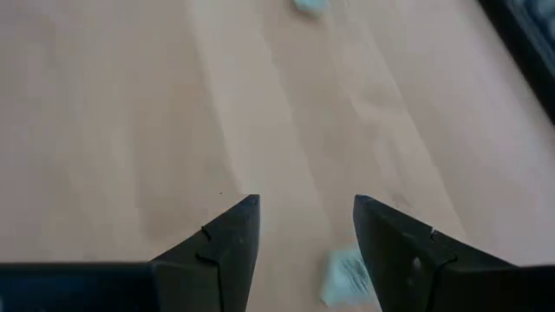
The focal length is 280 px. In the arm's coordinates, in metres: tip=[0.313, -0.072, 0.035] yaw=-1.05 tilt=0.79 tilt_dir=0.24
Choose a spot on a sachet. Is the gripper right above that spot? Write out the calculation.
Sachet: at (346, 275)
Where the gripper would land: (273, 226)
Error right in the picture ≈ 0.043 m
Error up in the picture ≈ -0.024 m
Picture right, in the arm's axes = (cos(yaw), sin(yaw)) = (cos(-1.05), sin(-1.05)) = (0.498, -0.867)
Picture up, in the arm's axes = (-sin(yaw), cos(yaw)) = (0.867, 0.498)
Move = error right * picture right + error up * picture up = 0.043 * (0.498, -0.867) + (-0.024) * (0.867, 0.498) = (0.001, -0.049) m
Target = tip + move = (0.313, -0.072) + (0.001, -0.049) = (0.314, -0.121) m
Length of the move = sqrt(0.001^2 + (-0.049)^2) = 0.049 m
Lined up (within 0.02 m)? 0.049 >= 0.02, so no
